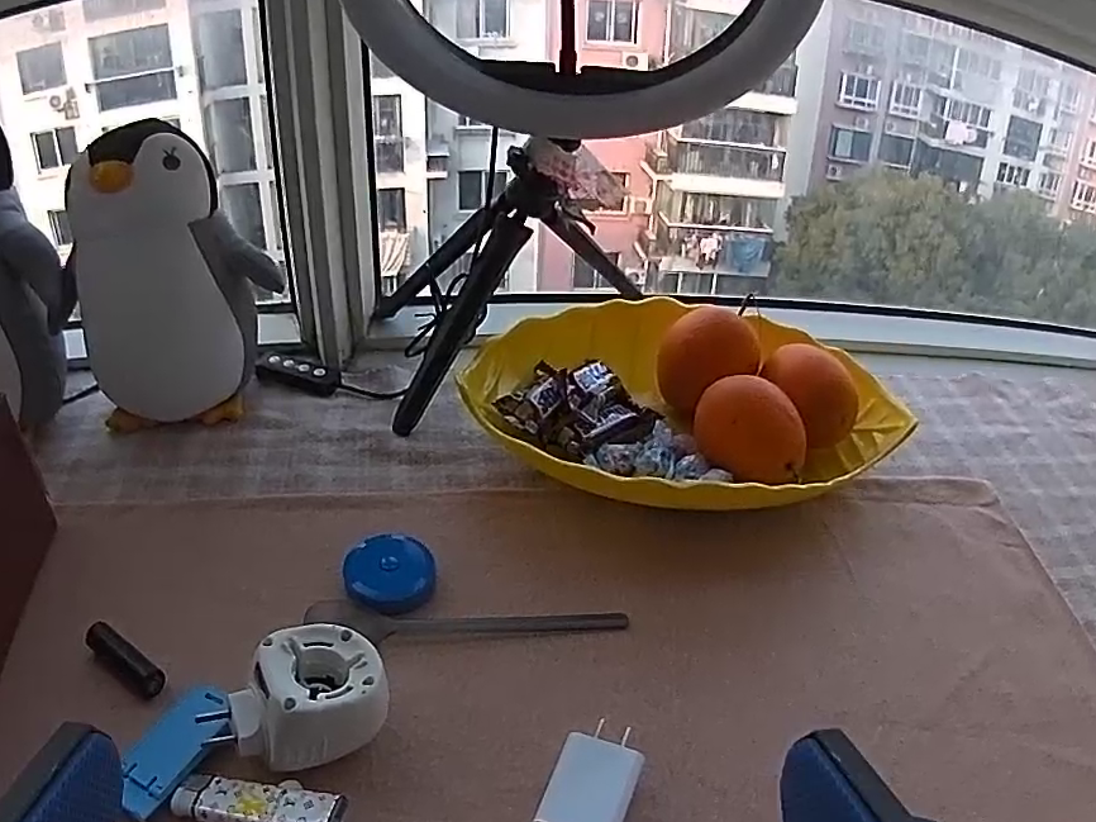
Scanning the image like a line of Arabic text, which would you come to first, the white charger or the blue disc?
The white charger.

Would the claim 'the white charger sits to the left of the blue disc from the camera's view' be accurate?
No.

Would the white charger have a bigger row number than the blue disc in an image array where row 0 is the top?
Yes.

